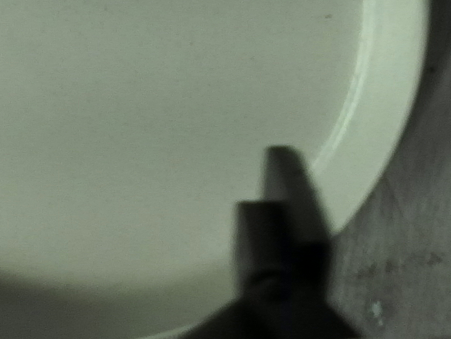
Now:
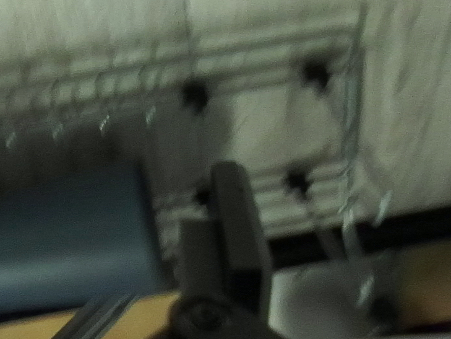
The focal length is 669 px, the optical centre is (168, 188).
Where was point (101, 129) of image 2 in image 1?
out of view
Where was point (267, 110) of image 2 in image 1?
out of view
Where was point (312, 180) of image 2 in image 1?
out of view
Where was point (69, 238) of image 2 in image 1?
out of view
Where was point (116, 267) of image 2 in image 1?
out of view
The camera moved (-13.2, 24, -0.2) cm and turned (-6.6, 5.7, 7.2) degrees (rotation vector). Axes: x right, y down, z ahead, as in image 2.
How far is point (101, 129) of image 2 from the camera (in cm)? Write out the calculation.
Match in image 1: out of view, so can't triangulate
Depth ≈ 41.6 cm
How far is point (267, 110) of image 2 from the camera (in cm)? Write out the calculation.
Match in image 1: out of view, so can't triangulate
Depth ≈ 42.4 cm
